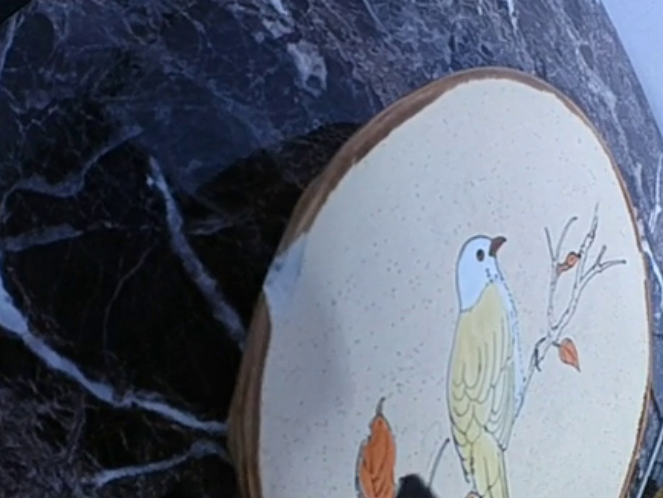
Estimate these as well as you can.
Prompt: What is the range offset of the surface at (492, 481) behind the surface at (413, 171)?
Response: 35 millimetres

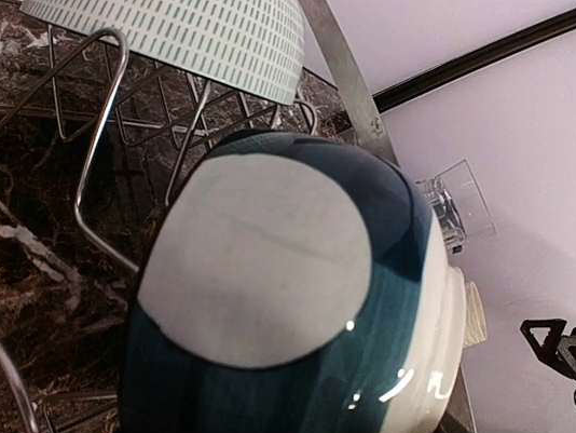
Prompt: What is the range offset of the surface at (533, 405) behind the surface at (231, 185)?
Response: 502 millimetres

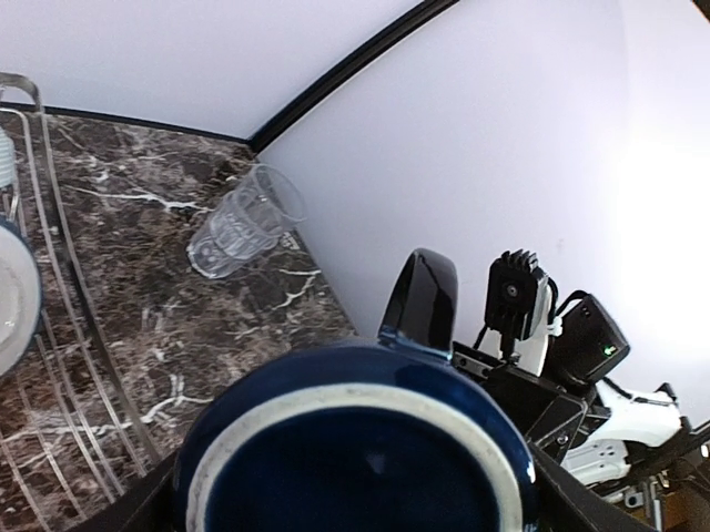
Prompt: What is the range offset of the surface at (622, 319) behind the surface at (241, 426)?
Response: 493 millimetres

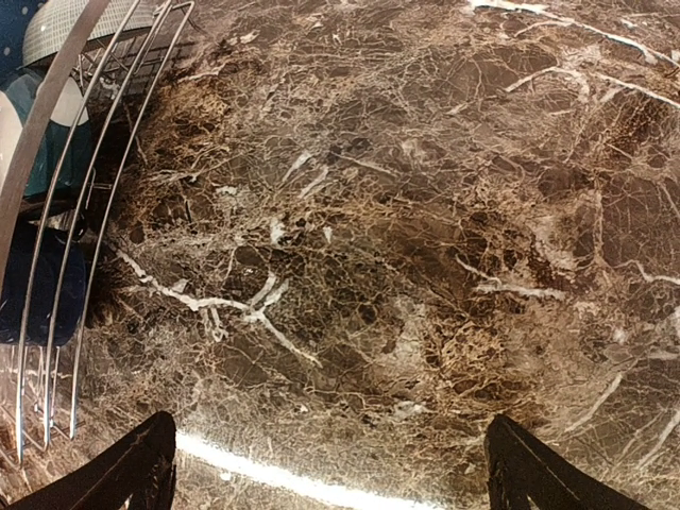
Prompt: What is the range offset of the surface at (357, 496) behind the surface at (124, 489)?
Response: 104 millimetres

